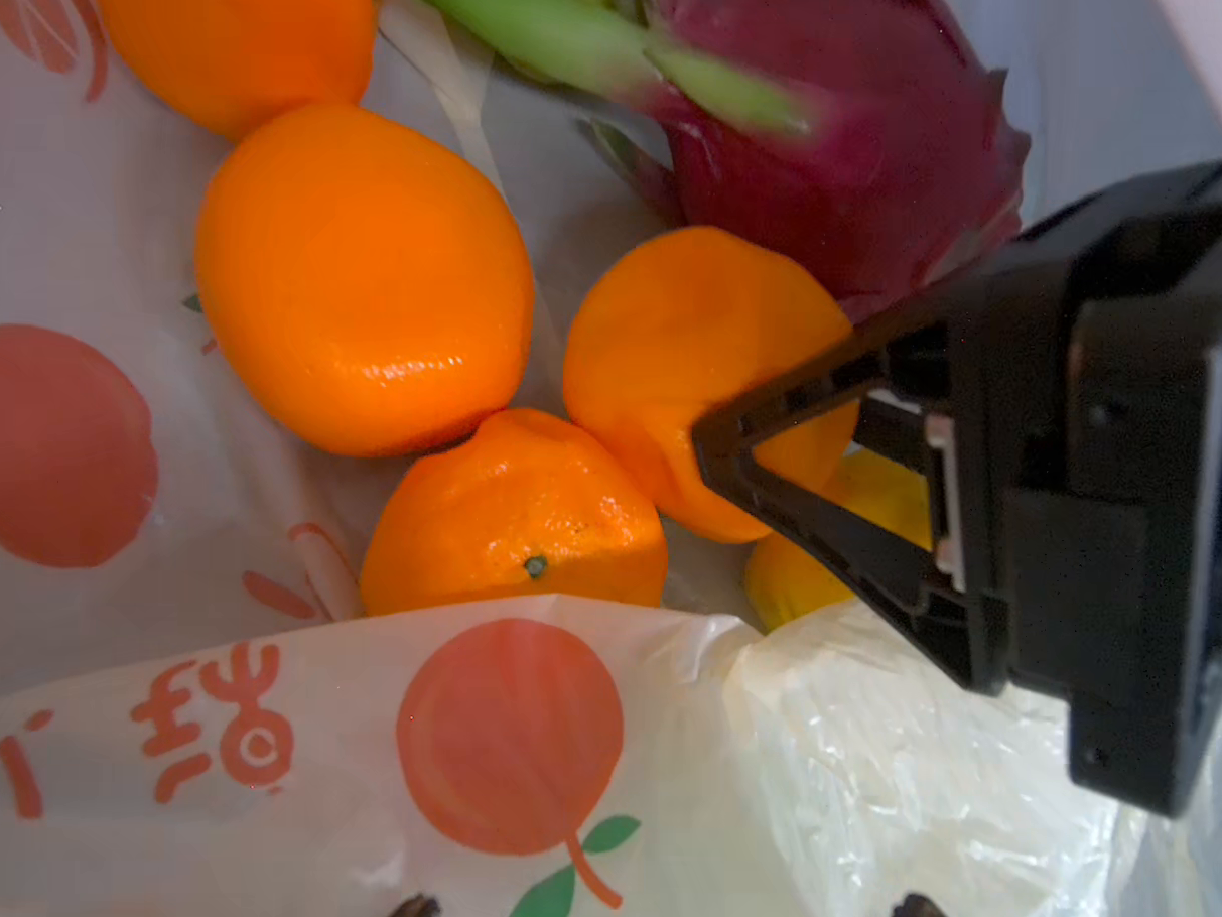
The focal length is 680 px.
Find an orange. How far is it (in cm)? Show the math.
Pixel: (360, 245)
Edges: (223, 350), (507, 208)
Size in pixels = sqrt((507 - 223)^2 + (350 - 208)^2) = 318 px
Physical size: about 6.9 cm
Distance = focal length * physical size / size in pixels = 680 * 6.9 / 318 = 14.8 cm
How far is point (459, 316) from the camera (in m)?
0.150
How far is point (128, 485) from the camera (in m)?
0.163
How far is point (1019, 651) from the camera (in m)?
0.107
